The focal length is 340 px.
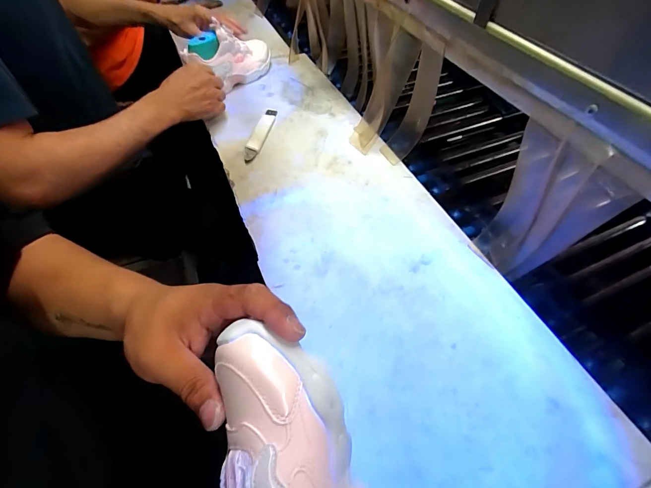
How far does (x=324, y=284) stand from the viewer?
450 mm

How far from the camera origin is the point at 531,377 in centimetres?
37.1

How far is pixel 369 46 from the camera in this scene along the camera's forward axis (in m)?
0.682

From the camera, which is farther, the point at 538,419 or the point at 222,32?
the point at 222,32

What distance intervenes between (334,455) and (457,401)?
21.1cm

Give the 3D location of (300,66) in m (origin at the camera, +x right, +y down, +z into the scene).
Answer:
(-0.060, -0.434, 0.828)

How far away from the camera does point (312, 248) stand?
0.492m

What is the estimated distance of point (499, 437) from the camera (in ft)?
1.101

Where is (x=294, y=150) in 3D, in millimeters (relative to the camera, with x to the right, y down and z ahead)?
(-57, -172, 619)

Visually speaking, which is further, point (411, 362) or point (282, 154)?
point (282, 154)

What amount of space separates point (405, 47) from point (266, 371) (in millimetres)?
500

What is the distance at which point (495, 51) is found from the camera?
375mm

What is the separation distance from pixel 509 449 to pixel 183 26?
0.942 metres

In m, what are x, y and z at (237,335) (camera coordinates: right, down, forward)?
(-0.053, 0.056, 0.206)

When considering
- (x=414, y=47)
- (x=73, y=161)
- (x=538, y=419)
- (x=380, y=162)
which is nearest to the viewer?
(x=538, y=419)

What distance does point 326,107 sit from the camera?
2.341 ft

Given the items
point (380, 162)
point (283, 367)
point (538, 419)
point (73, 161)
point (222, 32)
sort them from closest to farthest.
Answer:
point (283, 367) → point (538, 419) → point (73, 161) → point (380, 162) → point (222, 32)

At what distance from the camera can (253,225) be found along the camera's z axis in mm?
514

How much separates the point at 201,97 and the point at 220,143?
8.4cm

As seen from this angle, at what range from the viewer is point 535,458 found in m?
0.325

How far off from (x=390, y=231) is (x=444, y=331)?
6.36 inches

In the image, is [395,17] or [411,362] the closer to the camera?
[411,362]

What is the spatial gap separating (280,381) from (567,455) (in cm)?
32.1
